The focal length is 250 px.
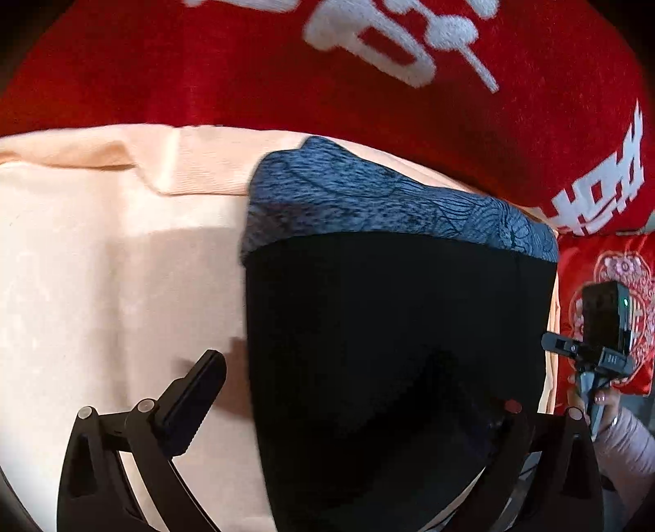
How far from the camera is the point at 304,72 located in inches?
3.42

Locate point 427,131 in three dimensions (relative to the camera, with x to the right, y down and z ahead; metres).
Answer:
(0.060, -0.089, 0.127)

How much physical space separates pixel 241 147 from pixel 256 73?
0.148 feet

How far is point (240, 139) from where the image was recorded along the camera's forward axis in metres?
0.121

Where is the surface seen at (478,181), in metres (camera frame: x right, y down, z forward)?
(0.128, -0.084, 0.178)

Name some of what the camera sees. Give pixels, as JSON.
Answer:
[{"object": "grey patterned waistband", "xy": [368, 204]}, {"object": "peach cloth", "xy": [102, 286]}, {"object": "black pants", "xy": [393, 335]}]

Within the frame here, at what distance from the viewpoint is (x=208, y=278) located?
121 mm

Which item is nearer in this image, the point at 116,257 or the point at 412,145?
the point at 116,257

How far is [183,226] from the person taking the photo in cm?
11.5

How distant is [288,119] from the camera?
0.399 feet

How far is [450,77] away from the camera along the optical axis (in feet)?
0.272

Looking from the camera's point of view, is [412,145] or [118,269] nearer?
[118,269]

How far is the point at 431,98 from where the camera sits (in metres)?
0.099

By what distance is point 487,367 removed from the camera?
12.0 centimetres

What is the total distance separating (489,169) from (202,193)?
0.661 ft

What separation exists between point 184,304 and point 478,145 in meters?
0.203

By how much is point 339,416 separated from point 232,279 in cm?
8.6
